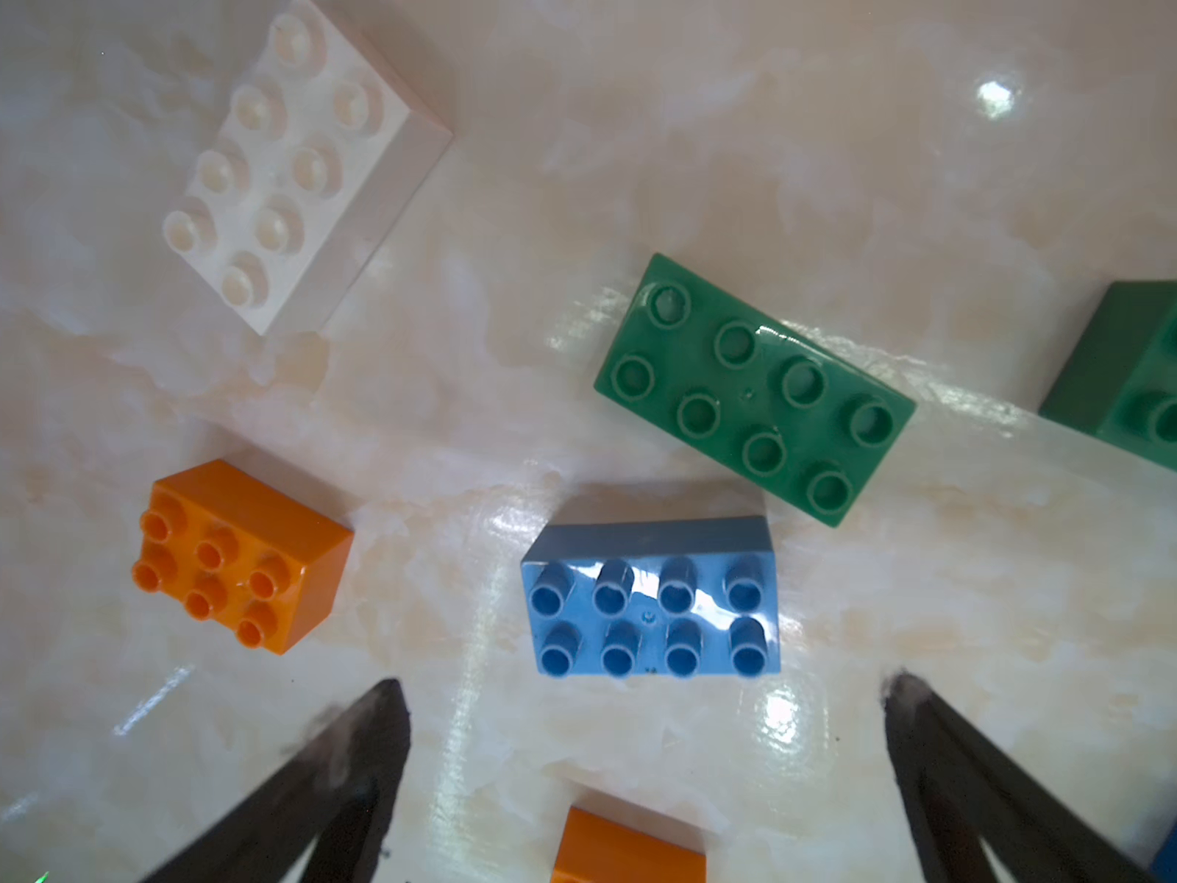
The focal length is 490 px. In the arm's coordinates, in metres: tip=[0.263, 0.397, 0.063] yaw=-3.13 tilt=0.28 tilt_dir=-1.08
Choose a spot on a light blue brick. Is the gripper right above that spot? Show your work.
Light blue brick: pixel (649, 603)
Where the gripper would land: (658, 621)
Offset right in the image ≈ -0.002 m
Offset up in the image ≈ 0.005 m
Image right, in the arm's axes = (cos(yaw), sin(yaw)) = (cos(-3.13), sin(-3.13)) = (-1.000, -0.012)
Image up, in the arm's axes = (-sin(yaw), cos(yaw)) = (0.012, -1.000)
Move = offset right * image right + offset up * image up = -0.002 * (-1.000, -0.012) + 0.005 * (0.012, -1.000) = (0.002, -0.005) m
Goal = tip + move = (0.263, 0.397) + (0.002, -0.005) = (0.265, 0.392) m
Distance to move = sqrt(0.002^2 + (-0.005)^2) = 0.005 m
Lined up (within 0.02 m)? 0.005 < 0.02, so yes
